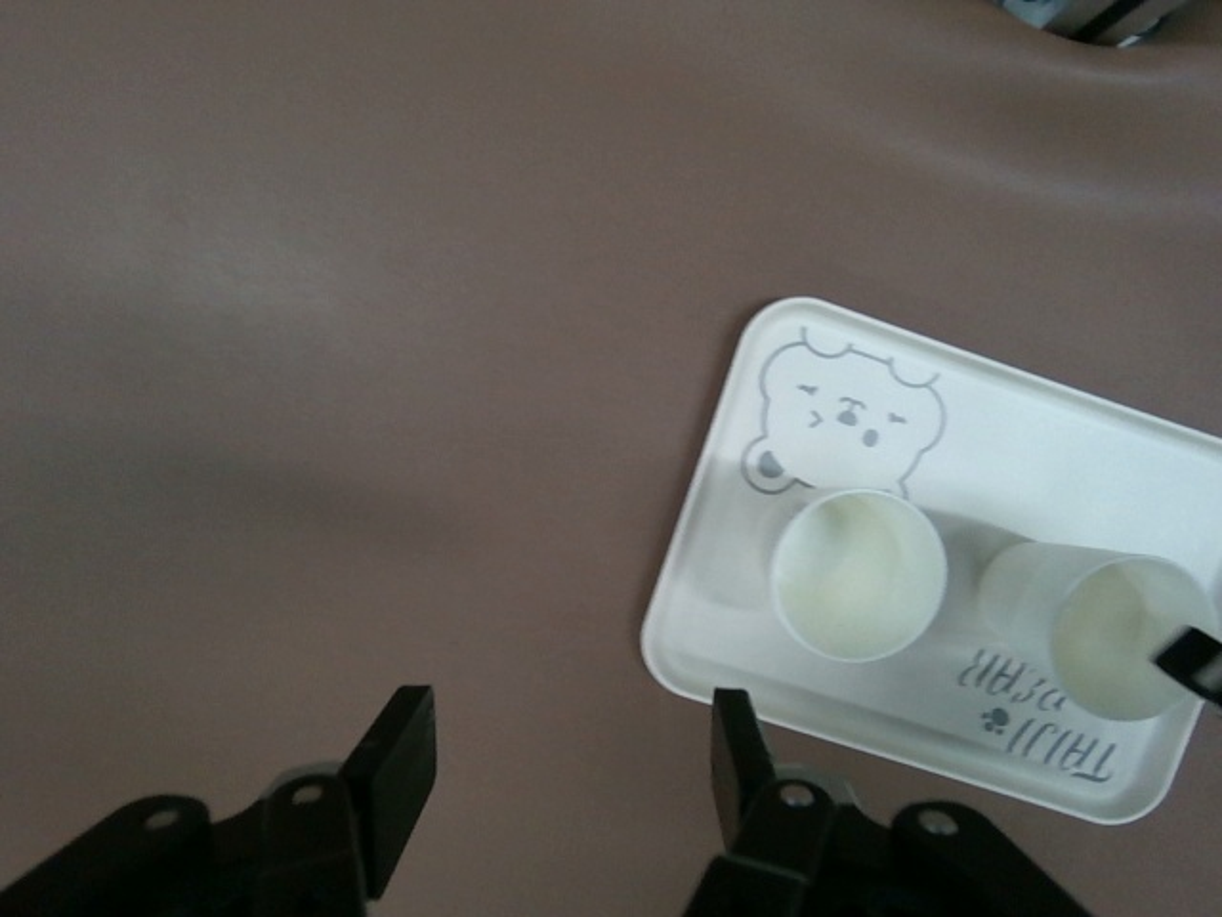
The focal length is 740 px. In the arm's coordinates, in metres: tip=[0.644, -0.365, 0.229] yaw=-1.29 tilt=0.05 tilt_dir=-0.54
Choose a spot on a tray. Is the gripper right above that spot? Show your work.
Tray: at (722, 627)
Going straight down, the gripper lands at: (583, 557)
Gap right in the image ~ 0.075 m
Gap up in the image ~ -0.039 m
Image right, in the arm's axes = (cos(yaw), sin(yaw)) = (cos(-1.29), sin(-1.29)) = (0.277, -0.961)
Image up, in the arm's axes = (-sin(yaw), cos(yaw)) = (0.961, 0.277)
Move = gap right * image right + gap up * image up = 0.075 * (0.277, -0.961) + (-0.039) * (0.961, 0.277) = (-0.017, -0.083) m
Goal = tip + move = (0.644, -0.365) + (-0.017, -0.083) = (0.627, -0.448) m
Length of the move = sqrt((-0.017)**2 + (-0.083)**2) = 0.085 m
Lined up (within 0.02 m)? 0.085 >= 0.02, so no
